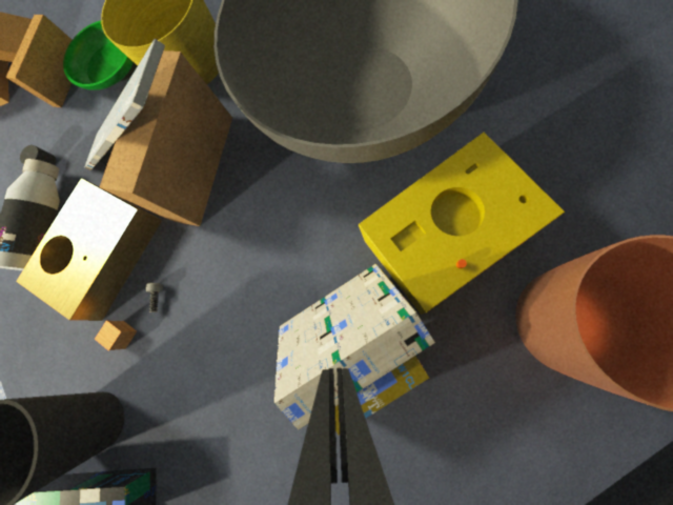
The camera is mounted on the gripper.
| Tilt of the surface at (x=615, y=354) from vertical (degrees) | 89 |
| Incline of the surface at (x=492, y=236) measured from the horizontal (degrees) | 0 |
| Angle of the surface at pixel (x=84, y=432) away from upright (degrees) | 7 |
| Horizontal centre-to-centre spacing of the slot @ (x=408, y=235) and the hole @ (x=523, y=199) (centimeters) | 9 |
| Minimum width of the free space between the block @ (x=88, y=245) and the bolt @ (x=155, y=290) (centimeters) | 3 |
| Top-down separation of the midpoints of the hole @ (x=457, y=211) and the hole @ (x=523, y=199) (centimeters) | 5 |
